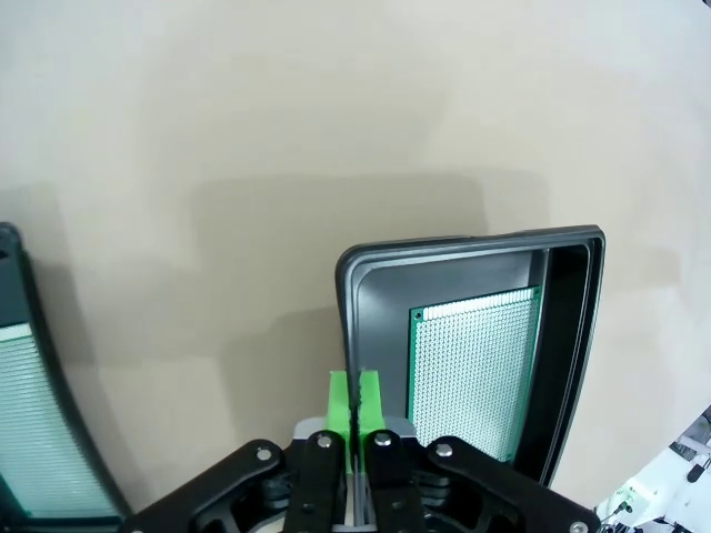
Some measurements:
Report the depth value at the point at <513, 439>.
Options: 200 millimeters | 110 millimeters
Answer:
200 millimeters
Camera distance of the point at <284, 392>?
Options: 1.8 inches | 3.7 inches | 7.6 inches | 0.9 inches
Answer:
7.6 inches
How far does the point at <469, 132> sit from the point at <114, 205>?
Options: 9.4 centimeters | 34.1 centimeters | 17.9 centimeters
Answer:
17.9 centimeters
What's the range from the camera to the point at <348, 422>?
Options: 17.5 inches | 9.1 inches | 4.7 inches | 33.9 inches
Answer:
4.7 inches
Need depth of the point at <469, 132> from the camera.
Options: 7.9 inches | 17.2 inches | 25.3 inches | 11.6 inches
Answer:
7.9 inches
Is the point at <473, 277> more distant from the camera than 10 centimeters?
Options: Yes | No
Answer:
Yes
